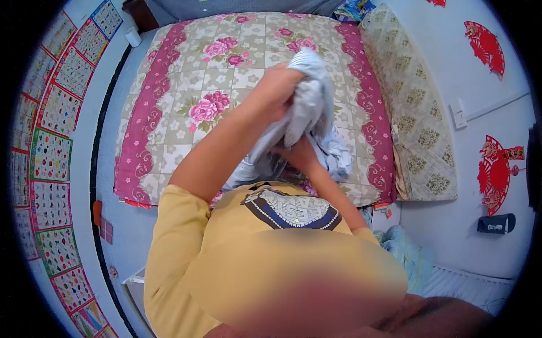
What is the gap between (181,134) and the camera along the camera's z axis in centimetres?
98.1

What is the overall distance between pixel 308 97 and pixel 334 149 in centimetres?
79.9

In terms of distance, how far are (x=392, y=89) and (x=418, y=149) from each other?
0.515 meters

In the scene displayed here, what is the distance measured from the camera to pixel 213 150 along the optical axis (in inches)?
10.70

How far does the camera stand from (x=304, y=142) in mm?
466

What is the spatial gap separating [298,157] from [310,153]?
0.037 metres

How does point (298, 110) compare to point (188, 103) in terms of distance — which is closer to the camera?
point (298, 110)

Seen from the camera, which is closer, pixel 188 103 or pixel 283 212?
pixel 283 212

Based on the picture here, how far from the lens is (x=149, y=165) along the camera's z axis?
938 millimetres

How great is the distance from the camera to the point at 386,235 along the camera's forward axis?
2.798 ft

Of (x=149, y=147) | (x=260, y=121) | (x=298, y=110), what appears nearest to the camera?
(x=260, y=121)

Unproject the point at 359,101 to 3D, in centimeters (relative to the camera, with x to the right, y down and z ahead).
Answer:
(66.4, -49.2, 116.1)

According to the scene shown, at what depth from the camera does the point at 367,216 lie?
108.4 cm

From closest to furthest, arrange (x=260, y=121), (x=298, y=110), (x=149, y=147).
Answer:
(x=260, y=121), (x=298, y=110), (x=149, y=147)

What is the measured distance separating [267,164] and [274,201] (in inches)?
18.16

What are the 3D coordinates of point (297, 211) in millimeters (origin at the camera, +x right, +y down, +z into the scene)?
(43, 83, 305)

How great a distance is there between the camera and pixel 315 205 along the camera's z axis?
320 mm

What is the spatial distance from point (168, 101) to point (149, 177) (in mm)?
540

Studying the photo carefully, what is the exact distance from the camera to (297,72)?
0.236 m

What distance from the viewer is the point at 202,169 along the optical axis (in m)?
0.284

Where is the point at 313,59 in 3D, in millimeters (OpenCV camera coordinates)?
(62, -168, 231)

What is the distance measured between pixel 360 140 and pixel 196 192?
1.138 metres

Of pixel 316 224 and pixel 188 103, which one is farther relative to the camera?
pixel 188 103
